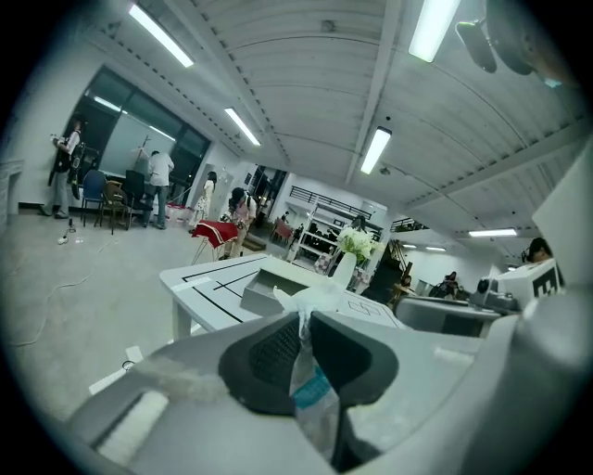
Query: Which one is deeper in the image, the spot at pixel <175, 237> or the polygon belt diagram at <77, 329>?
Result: not in this picture
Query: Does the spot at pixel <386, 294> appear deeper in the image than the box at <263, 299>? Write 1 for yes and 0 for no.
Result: 1
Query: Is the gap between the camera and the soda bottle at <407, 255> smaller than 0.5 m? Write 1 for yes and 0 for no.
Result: not visible
